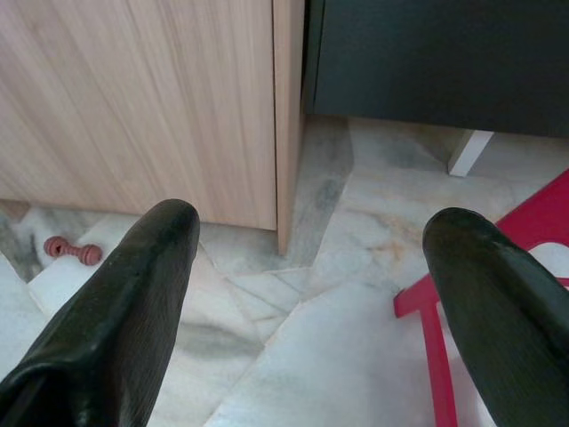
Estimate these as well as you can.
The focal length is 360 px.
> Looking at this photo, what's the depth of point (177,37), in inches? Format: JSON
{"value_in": 14.2}
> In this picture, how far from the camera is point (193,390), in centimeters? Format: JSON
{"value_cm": 57.5}
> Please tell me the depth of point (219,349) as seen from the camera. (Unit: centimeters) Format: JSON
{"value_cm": 61.2}
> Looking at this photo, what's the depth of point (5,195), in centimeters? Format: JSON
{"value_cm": 66.5}
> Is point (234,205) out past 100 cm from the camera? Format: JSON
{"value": false}
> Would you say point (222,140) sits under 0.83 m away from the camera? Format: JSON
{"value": true}
